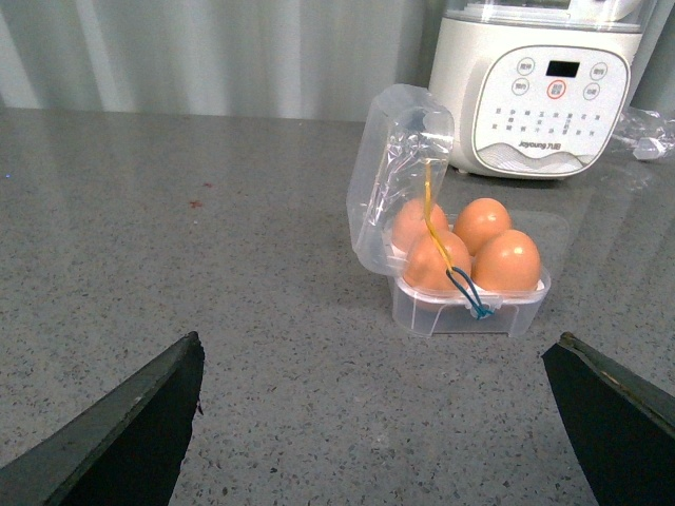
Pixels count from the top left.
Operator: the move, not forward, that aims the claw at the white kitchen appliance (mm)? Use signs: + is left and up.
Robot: (-186, +21)
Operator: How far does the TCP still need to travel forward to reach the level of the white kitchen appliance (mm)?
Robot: 376
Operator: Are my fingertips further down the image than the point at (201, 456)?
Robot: no
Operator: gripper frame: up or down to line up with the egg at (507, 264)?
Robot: down
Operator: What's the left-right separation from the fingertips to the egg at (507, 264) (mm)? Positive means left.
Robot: -92
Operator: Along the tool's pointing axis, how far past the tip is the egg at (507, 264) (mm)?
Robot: 135
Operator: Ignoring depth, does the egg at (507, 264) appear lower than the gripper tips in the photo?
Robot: no
